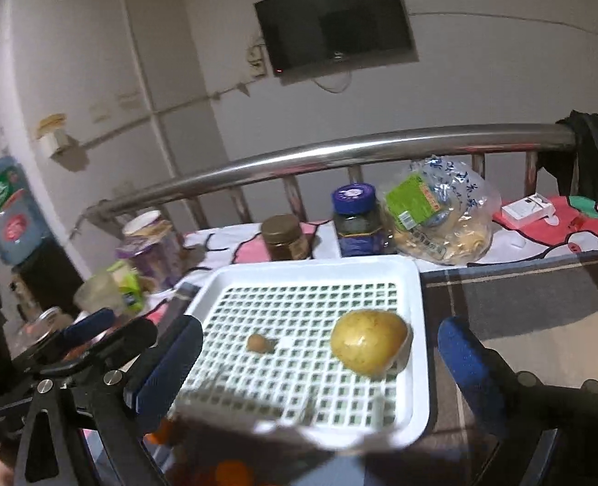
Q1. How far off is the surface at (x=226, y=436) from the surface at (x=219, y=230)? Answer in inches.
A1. approximately 19.3 in

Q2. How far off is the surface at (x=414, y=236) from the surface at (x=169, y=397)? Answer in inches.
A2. approximately 14.9 in

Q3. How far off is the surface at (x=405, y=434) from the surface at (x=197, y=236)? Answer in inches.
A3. approximately 24.5 in

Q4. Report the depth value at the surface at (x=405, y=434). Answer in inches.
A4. approximately 7.0 in

